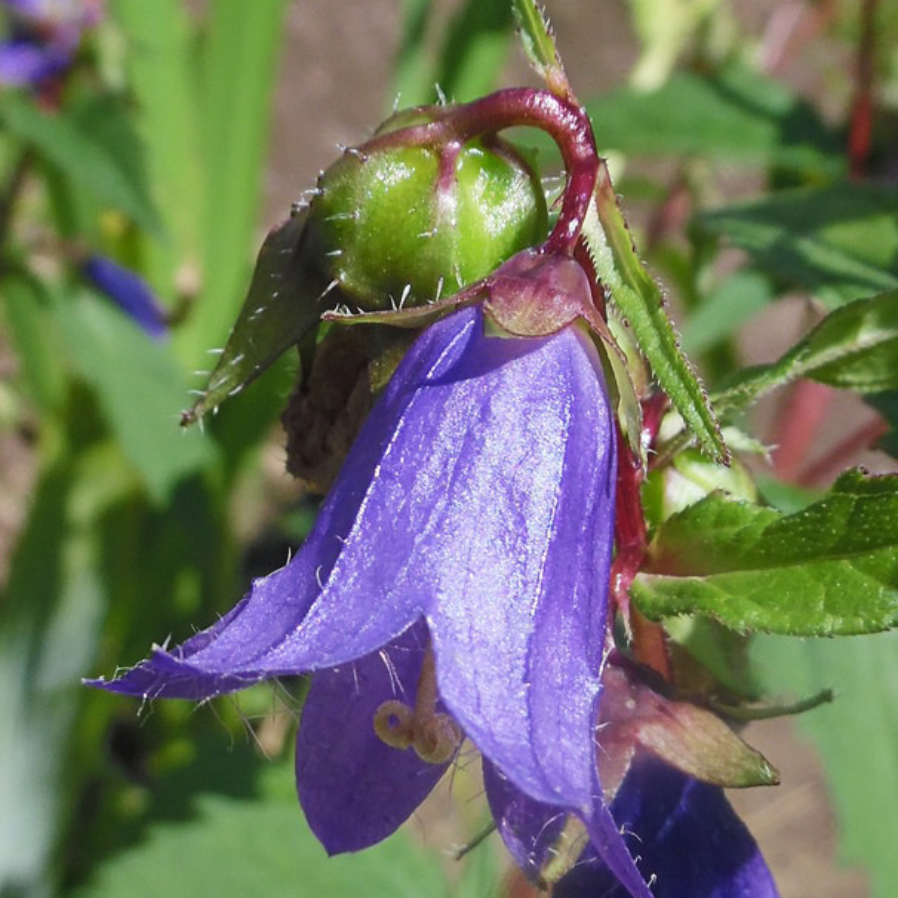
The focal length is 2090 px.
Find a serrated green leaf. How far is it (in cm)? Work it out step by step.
Location: (648, 316)
Edges: (597, 177), (716, 458)
Size in pixels = sqrt((716 - 597)^2 + (458 - 177)^2) = 305 px
Physical size: about 1.7 cm
Depth = focal length * physical size / size in pixels = 2090 * 1.7 / 305 = 11.6 cm
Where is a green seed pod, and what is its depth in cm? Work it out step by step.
Location: (423, 218)
Edges: (307, 245), (541, 191)
Size in pixels = sqrt((541 - 307)^2 + (245 - 191)^2) = 240 px
Physical size: about 1.4 cm
Depth = focal length * physical size / size in pixels = 2090 * 1.4 / 240 = 12.2 cm
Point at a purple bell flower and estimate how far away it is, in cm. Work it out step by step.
Location: (446, 594)
Edges: (357, 848), (531, 341)
Size in pixels = sqrt((531 - 357)^2 + (848 - 341)^2) = 536 px
Physical size: about 3.0 cm
Depth = focal length * physical size / size in pixels = 2090 * 3.0 / 536 = 11.7 cm
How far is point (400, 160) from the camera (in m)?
0.118
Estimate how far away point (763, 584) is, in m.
0.115
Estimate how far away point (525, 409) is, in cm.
11.8
